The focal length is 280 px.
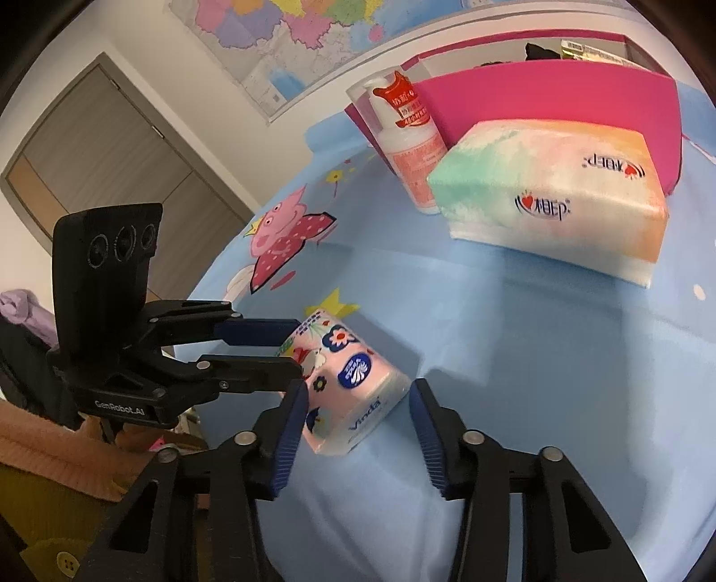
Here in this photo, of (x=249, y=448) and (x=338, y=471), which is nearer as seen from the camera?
(x=249, y=448)

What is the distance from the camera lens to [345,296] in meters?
0.20

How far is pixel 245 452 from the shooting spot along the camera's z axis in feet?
0.23

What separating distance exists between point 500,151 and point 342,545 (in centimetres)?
21.0

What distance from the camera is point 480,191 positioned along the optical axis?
11.8 cm

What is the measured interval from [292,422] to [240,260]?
1.163 ft

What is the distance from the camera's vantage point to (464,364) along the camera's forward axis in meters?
0.12

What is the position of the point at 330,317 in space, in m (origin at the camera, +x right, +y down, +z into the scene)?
(-0.017, 0.001, 0.156)

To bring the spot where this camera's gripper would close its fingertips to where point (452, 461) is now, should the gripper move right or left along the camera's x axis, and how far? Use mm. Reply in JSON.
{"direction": "right", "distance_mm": 26}

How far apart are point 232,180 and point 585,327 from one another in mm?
1549

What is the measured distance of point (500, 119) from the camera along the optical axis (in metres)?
0.14

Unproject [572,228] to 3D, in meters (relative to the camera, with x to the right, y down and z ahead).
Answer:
(0.097, -0.040, 0.094)

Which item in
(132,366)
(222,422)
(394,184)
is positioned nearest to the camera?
(132,366)

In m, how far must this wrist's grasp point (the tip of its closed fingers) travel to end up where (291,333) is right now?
0.07

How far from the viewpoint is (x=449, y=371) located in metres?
0.13

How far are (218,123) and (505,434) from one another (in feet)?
4.11

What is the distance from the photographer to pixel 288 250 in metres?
0.30

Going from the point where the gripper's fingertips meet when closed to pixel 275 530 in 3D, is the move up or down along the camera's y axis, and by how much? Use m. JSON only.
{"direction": "down", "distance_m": 0.087}

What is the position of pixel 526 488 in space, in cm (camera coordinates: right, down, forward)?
(5.1, 5.3, 6.1)

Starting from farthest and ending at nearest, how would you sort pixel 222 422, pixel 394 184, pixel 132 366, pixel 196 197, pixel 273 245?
pixel 196 197 → pixel 273 245 → pixel 394 184 → pixel 222 422 → pixel 132 366

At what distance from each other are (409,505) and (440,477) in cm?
4.4

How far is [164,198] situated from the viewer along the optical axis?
102.3 cm

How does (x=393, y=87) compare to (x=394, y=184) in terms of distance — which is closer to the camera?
(x=393, y=87)

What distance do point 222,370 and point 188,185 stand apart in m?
1.44

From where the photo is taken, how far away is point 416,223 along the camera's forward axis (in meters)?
0.21

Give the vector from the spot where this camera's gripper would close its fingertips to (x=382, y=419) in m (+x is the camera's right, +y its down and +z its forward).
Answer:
(0.010, 0.015, 0.000)
